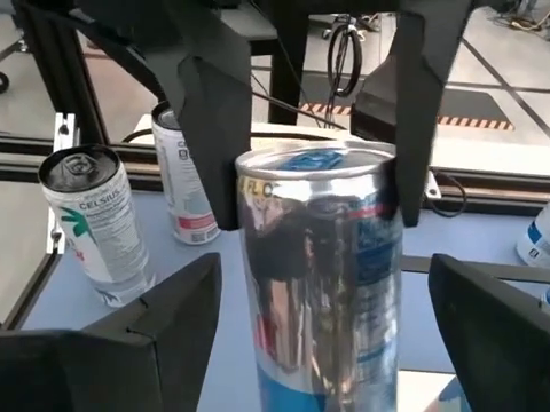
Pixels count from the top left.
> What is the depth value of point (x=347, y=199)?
10.0 centimeters.
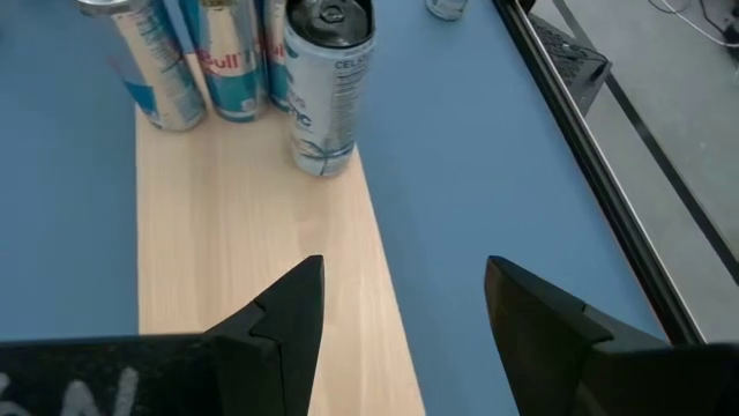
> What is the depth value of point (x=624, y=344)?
6.1 centimeters.
